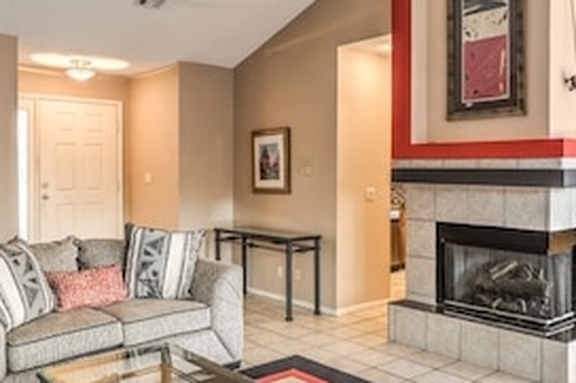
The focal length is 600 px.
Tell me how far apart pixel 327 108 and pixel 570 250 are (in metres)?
2.33

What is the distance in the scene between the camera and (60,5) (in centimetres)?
468

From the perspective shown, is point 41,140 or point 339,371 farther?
point 41,140

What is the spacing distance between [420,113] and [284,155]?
166 cm

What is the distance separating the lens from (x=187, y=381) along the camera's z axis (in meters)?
2.73

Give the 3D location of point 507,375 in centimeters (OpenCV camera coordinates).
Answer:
(138, 114, 377)

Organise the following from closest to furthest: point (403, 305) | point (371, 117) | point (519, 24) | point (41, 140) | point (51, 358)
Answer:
1. point (51, 358)
2. point (519, 24)
3. point (403, 305)
4. point (371, 117)
5. point (41, 140)

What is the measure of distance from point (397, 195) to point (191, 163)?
2.52 m

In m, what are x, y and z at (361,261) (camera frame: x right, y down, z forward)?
(0.67, 0.62, 5.46)

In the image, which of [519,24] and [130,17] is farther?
[130,17]

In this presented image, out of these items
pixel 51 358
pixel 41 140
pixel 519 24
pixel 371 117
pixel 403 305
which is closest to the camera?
pixel 51 358

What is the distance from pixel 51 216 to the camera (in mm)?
6660

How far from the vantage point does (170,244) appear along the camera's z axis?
3947 mm

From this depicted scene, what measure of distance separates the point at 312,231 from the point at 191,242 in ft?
5.47

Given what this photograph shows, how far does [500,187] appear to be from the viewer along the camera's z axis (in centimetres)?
390

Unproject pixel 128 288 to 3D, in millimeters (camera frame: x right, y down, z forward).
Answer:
(-1003, 605, 3863)

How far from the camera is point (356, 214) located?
5.38m

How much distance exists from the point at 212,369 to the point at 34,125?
476 cm

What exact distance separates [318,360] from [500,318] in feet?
4.09

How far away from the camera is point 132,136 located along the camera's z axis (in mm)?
7037

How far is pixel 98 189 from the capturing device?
23.0ft

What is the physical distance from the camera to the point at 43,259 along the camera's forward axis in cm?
376
